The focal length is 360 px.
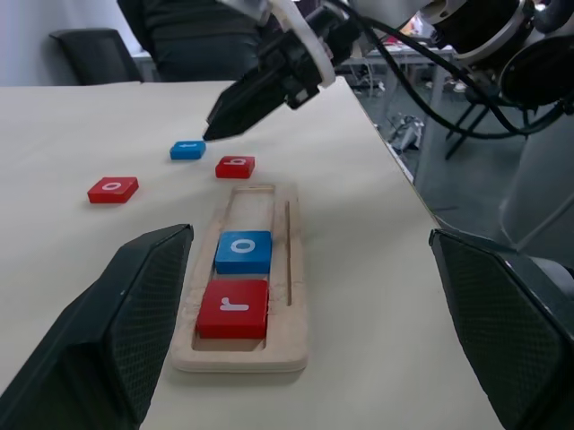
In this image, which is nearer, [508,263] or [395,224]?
[508,263]

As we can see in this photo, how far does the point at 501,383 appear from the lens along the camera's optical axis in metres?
0.070

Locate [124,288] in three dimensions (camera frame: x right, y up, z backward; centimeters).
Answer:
(-2.9, -1.3, -6.4)

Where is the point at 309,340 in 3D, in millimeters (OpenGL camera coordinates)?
(11, -56, -160)

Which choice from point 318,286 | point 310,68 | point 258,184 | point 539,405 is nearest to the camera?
point 539,405

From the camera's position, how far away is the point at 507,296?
6.8cm

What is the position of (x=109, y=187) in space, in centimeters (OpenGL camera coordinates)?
(-14.0, 2.5, -27.9)

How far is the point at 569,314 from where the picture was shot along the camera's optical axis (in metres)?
0.060

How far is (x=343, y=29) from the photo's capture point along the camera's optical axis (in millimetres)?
241

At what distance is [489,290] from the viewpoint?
7.4 centimetres

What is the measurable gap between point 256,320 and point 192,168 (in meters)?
0.206

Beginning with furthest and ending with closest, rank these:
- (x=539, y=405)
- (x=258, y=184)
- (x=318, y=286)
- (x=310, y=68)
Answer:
1. (x=258, y=184)
2. (x=310, y=68)
3. (x=318, y=286)
4. (x=539, y=405)

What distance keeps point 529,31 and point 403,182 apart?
14.1 centimetres

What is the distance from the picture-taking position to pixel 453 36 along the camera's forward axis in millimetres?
264

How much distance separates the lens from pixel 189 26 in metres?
0.894

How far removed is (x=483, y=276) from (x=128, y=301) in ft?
0.238

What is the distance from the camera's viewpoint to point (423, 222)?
246 millimetres

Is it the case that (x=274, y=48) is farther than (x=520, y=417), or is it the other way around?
(x=274, y=48)

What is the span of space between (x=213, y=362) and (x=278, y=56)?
0.644 ft

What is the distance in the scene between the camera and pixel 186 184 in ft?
0.976

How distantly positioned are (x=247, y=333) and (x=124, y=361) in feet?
0.323

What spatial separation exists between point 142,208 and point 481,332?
24.7cm

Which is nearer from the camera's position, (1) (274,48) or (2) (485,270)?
(2) (485,270)
